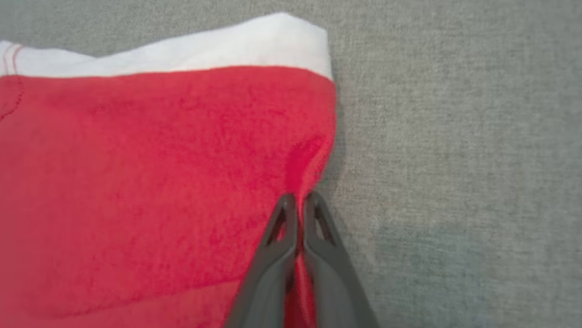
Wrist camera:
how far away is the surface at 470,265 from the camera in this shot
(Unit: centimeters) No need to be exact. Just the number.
9
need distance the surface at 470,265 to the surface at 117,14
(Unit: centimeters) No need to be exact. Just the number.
21
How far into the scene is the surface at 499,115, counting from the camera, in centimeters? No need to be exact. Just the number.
10
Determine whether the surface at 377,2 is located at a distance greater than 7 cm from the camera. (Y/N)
Y
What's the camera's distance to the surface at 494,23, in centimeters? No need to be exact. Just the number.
11
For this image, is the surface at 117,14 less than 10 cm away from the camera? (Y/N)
N
